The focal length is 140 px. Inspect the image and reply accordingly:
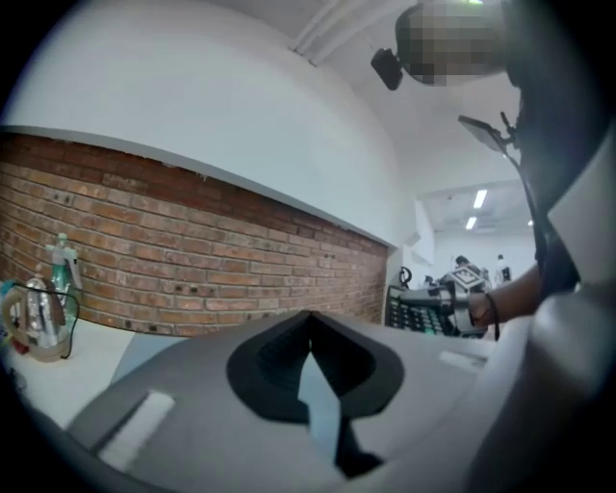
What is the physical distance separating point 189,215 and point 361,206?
40.00 inches

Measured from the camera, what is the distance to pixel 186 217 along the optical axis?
466mm

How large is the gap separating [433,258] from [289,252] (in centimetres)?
578.0

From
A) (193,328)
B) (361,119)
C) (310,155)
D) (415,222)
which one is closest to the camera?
(193,328)

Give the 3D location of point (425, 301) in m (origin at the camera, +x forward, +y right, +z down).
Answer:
(0.245, 0.247, 0.125)

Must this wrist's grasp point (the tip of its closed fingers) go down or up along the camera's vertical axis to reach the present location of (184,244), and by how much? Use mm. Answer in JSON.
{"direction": "up", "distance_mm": 46}

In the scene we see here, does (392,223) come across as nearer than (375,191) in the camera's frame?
No

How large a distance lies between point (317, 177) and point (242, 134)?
412 mm

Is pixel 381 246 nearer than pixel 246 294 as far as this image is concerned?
No

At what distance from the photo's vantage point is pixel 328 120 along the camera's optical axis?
831 mm

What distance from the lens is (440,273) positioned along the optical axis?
4.068m

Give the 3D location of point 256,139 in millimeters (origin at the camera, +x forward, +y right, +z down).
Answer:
(516, -214, -429)

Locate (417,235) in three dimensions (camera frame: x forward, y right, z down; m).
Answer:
(1.541, 1.330, -0.083)

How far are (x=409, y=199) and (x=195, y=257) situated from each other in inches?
84.86

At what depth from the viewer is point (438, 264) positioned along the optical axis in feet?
13.802

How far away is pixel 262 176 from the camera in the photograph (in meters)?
0.537

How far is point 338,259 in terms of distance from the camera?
103.2 centimetres

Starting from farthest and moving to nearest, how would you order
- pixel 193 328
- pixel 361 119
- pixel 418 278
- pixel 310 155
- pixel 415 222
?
pixel 418 278, pixel 415 222, pixel 361 119, pixel 310 155, pixel 193 328

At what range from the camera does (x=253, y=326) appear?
81 mm

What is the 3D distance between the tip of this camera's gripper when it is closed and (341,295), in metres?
1.019

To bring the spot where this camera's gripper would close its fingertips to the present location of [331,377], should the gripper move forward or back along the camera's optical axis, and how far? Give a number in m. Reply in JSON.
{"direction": "back", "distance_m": 0.031}

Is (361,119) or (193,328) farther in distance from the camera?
(361,119)

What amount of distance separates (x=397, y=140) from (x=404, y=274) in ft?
6.945

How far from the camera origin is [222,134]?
427mm

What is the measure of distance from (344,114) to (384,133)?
114.7 centimetres

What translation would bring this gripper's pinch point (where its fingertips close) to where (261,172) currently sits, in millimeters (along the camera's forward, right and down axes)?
(424, -193, -329)

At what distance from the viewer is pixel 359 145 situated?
1078 millimetres
